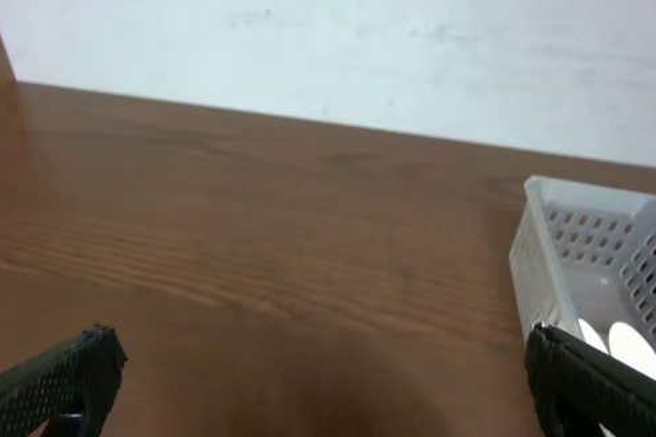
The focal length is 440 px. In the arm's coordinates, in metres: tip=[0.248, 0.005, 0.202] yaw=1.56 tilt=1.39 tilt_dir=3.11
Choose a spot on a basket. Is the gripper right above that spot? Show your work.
Basket: pixel (615, 262)
Going straight down, the gripper lands: below the image
Gap right in the image ≈ 0.301 m
Gap up in the image ≈ 0.238 m
Image right, in the arm's axes = (cos(yaw), sin(yaw)) = (cos(1.56), sin(1.56)) = (0.011, 1.000)
Image up, in the arm's axes = (-sin(yaw), cos(yaw)) = (-1.000, 0.011)
Move = gap right * image right + gap up * image up = 0.301 * (0.011, 1.000) + 0.238 * (-1.000, 0.011) = (-0.235, 0.304) m
New position = tip + move = (0.248, 0.005) + (-0.235, 0.304) = (0.013, 0.309) m
Length of the move = sqrt((-0.235)^2 + 0.304^2) = 0.384 m
Lined up (within 0.02 m)? 0.384 >= 0.02, so no
